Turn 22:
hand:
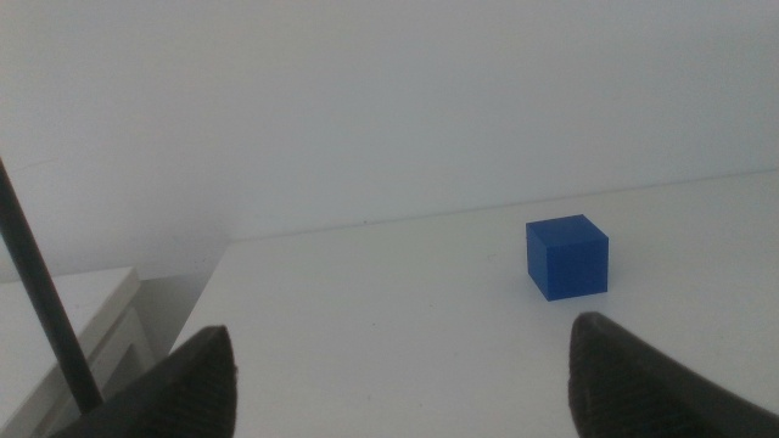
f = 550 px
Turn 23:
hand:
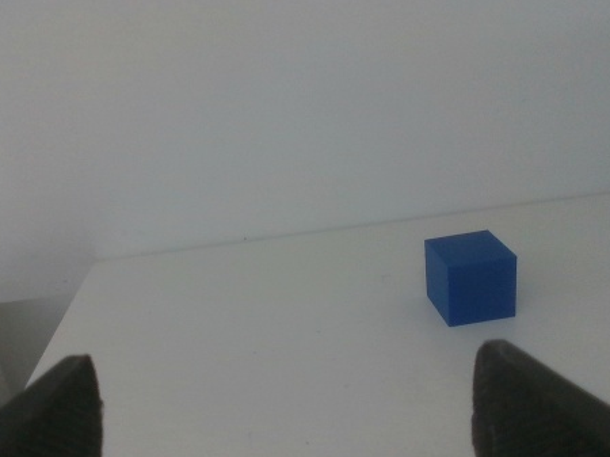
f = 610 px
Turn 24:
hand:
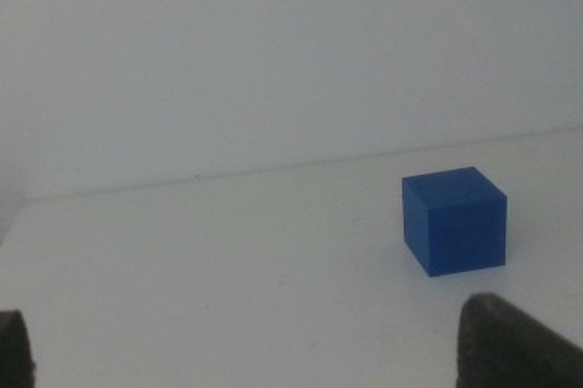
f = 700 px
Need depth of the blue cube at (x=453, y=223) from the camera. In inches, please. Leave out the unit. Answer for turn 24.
16.7
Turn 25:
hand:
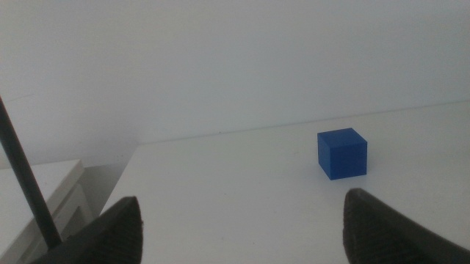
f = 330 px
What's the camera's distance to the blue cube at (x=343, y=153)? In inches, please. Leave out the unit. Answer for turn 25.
16.7
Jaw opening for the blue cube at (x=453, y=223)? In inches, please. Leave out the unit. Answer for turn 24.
2.6
